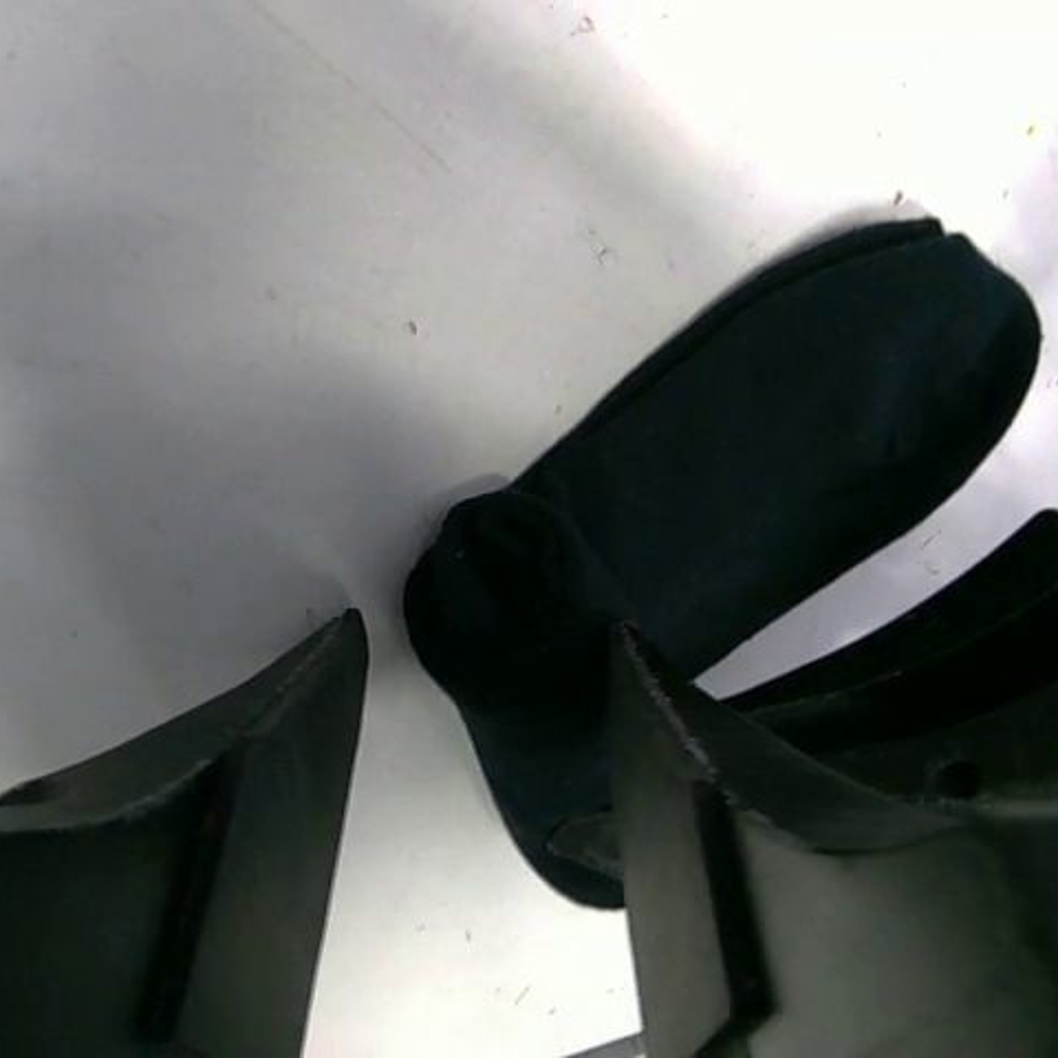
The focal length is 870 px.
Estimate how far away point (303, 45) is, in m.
0.101
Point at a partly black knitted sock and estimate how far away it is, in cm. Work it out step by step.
Pixel: (838, 395)
Endpoints: (485, 768), (932, 223)
Apparent span = √((932 − 485)² + (768 − 223)²) = 705 px
Actual span ≈ 14.8 cm
Distance = focal length × actual span / apparent span = 870 × 14.8 / 705 = 18.3 cm
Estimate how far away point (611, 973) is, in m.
0.295
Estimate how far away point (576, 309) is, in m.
0.144
